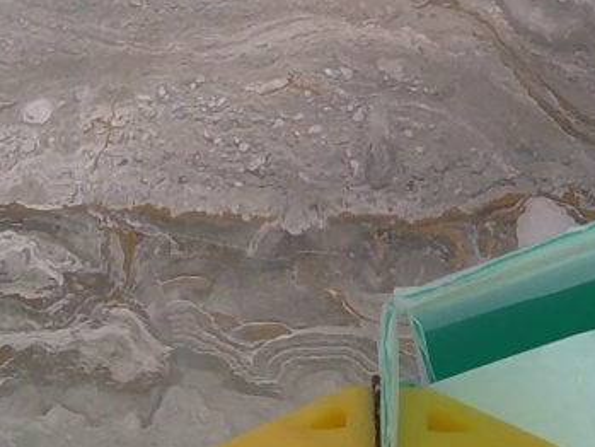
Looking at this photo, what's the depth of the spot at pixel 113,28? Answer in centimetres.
About 25.4 centimetres.
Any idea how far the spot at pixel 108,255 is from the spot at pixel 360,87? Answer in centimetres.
About 10.0 centimetres.
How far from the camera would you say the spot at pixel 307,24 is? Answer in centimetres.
About 24.1 centimetres.
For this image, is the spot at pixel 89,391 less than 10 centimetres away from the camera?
No.
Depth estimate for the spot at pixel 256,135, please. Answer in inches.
About 9.1 inches.
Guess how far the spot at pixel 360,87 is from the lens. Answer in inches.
About 9.0 inches.
